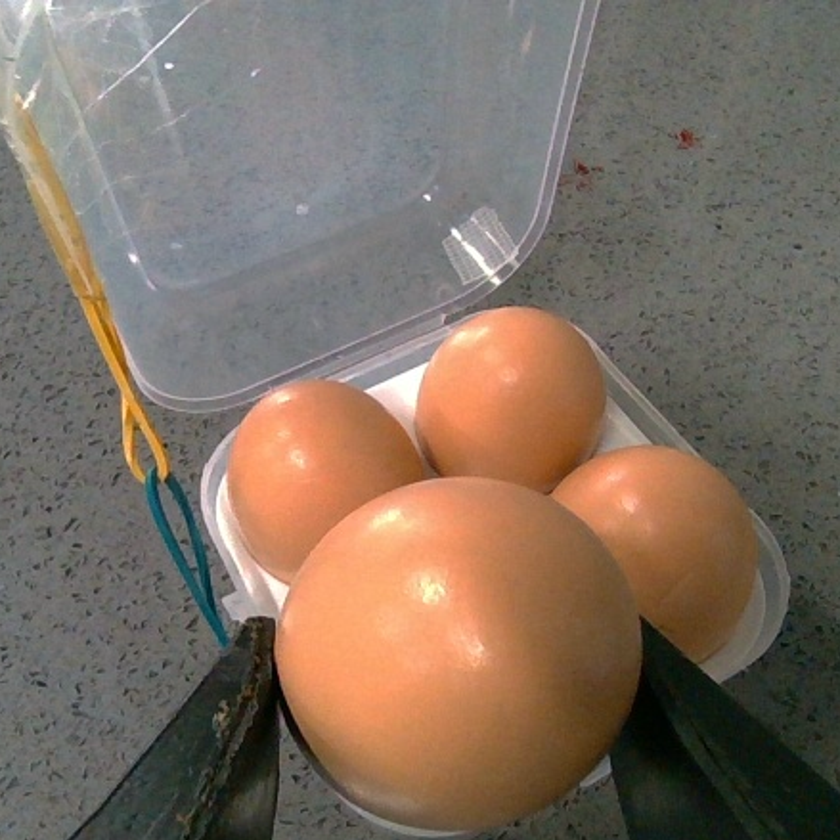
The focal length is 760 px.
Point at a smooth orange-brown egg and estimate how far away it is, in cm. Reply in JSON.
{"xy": [511, 387], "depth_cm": 15.8}
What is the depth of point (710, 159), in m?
0.27
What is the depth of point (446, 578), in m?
0.08
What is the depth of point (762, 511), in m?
0.19
